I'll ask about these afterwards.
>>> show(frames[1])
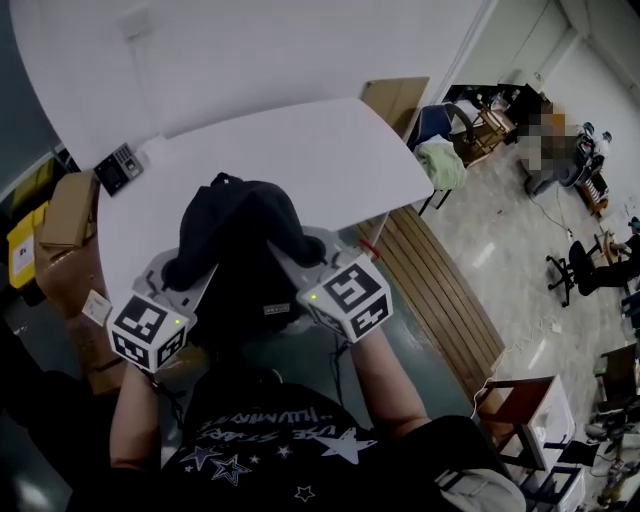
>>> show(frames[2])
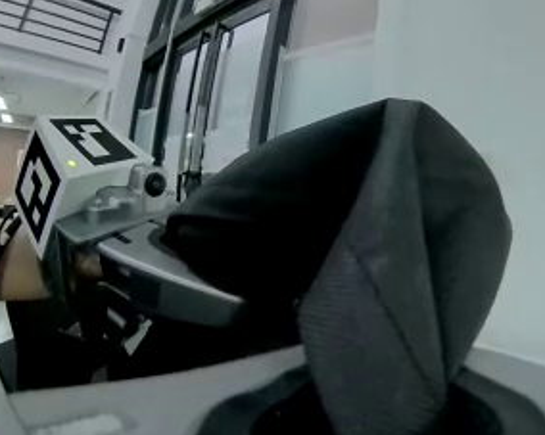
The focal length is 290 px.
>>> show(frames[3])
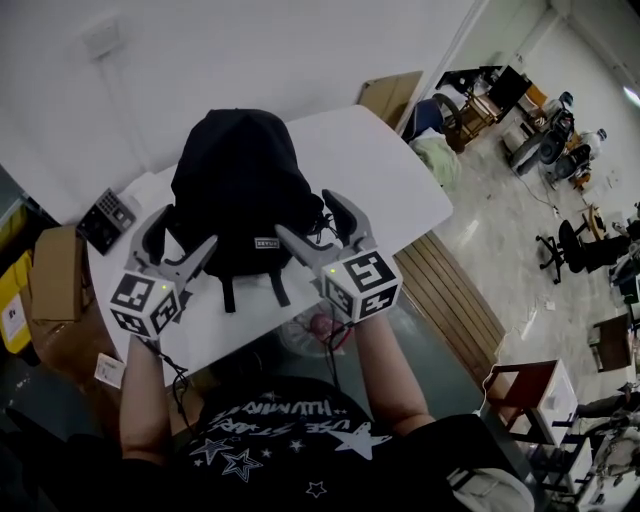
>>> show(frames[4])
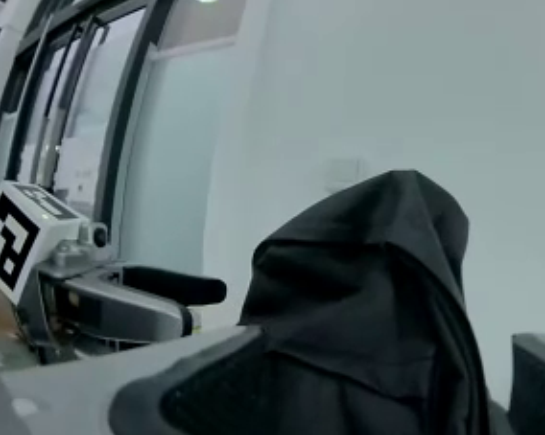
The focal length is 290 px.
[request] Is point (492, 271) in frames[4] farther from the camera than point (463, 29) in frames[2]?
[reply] No
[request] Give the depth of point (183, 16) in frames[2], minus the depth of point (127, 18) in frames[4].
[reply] 1.06 metres
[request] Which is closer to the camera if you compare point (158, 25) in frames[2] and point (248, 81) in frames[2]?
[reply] Point (248, 81) in frames[2]
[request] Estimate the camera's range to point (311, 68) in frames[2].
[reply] 1.53 metres
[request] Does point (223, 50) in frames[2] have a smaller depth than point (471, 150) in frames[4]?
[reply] No
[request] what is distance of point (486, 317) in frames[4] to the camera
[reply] 0.47 metres
